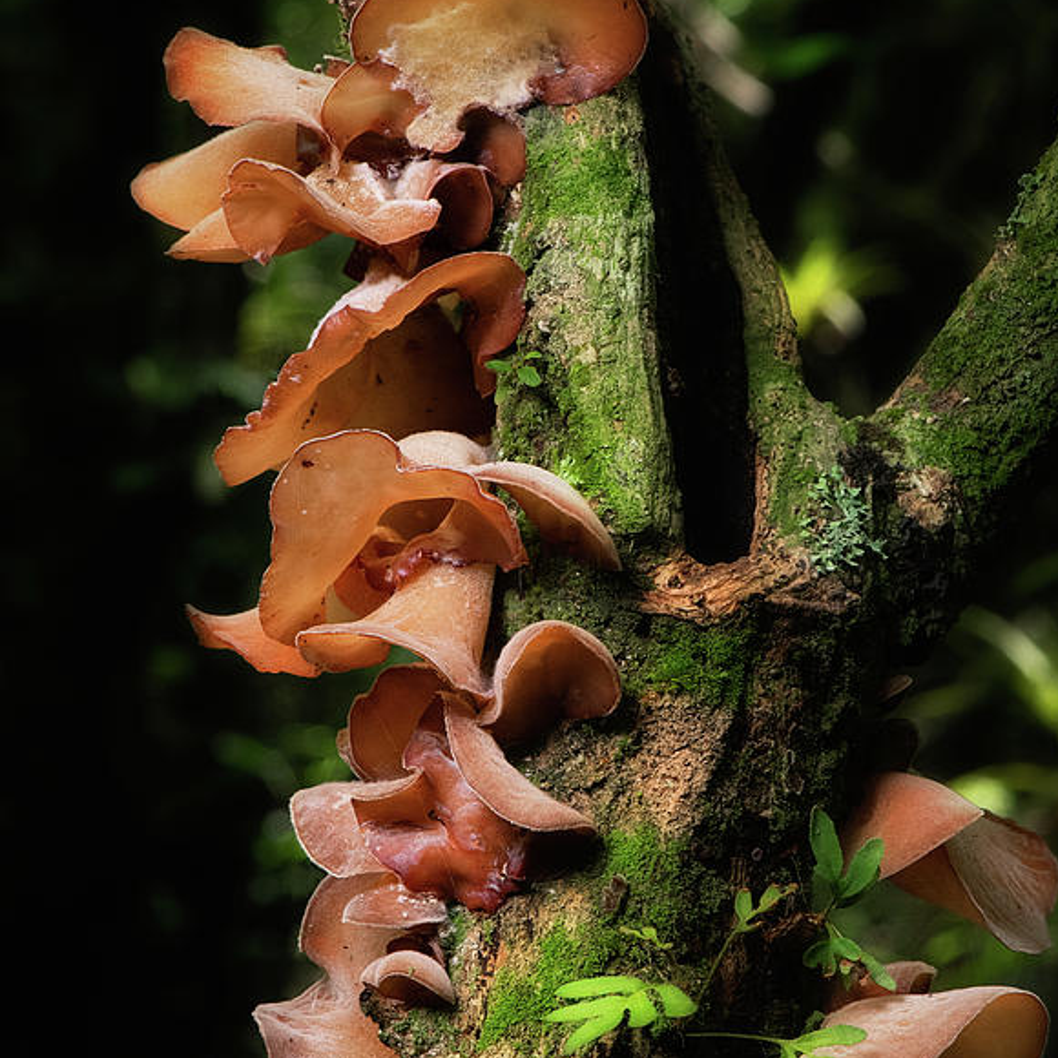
Which is closest to the camera between the point at <675, 940> and the point at <708, 529>?
Answer: The point at <675, 940>.
Distance of the pale pink mushroom at <396, 555> from the lens (centimetres)?
Answer: About 41 centimetres.
what is distance of the mushroom cluster at <398, 506> to the camera
[centimetres]
Answer: About 41 centimetres.
